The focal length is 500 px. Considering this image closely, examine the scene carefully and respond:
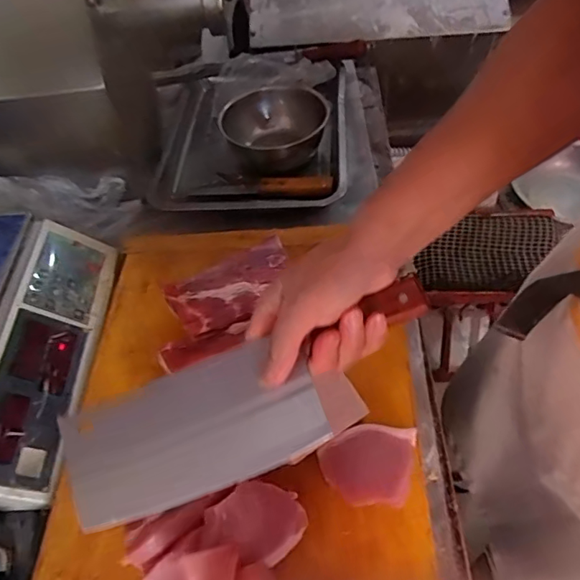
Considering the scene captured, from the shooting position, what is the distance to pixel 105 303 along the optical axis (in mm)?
639

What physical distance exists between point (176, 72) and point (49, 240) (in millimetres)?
468

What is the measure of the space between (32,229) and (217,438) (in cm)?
40.0

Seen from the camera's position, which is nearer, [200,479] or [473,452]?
[200,479]

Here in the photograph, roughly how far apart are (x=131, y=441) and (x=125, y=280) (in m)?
0.30

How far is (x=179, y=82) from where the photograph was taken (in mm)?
931

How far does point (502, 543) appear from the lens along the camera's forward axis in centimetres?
71.6

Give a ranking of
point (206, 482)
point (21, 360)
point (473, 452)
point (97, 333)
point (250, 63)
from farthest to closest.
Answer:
point (250, 63), point (473, 452), point (97, 333), point (21, 360), point (206, 482)

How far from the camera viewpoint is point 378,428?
0.47 metres

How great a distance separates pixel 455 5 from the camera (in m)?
1.05

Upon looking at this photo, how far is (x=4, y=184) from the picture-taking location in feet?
2.18

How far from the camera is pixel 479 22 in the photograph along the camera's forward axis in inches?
41.29

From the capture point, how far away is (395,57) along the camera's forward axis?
1.04 meters

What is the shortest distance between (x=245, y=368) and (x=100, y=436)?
0.409 feet

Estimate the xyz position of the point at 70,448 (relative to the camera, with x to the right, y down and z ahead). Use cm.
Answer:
(-16.8, 12.2, 38.1)

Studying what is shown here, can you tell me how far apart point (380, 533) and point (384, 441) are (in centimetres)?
7.9

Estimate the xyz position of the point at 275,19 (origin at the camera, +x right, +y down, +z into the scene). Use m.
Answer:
(-0.032, -0.586, 1.079)

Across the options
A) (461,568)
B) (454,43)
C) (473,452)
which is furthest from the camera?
(454,43)

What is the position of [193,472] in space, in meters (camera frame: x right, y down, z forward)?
(-0.072, 0.136, 0.370)

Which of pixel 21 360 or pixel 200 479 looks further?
pixel 21 360

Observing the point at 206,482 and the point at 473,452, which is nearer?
the point at 206,482

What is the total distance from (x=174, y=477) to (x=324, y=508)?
154 millimetres

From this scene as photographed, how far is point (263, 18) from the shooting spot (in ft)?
3.51
